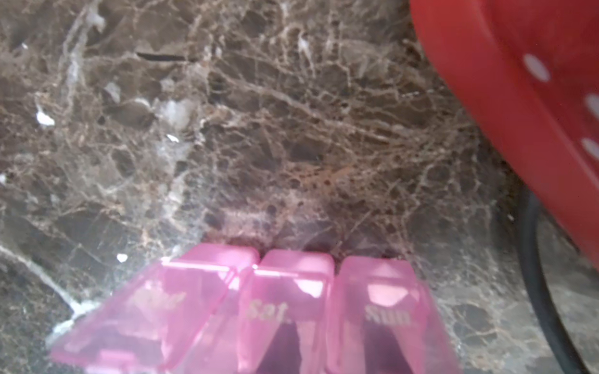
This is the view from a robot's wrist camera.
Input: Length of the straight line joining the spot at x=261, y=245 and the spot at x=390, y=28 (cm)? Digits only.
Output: 8.7
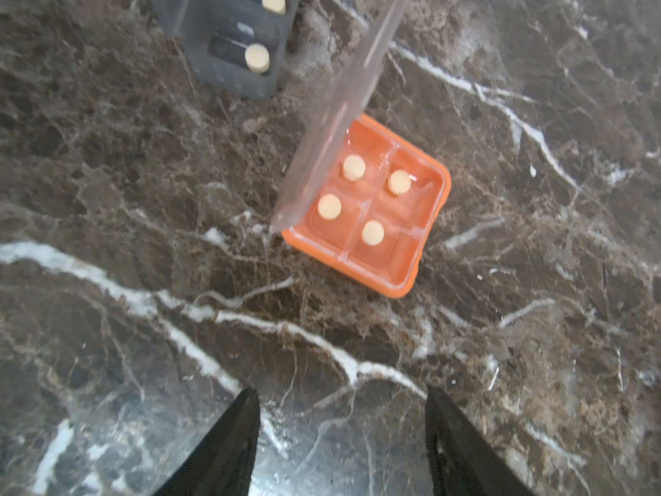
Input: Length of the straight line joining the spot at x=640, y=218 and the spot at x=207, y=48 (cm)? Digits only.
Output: 28.2
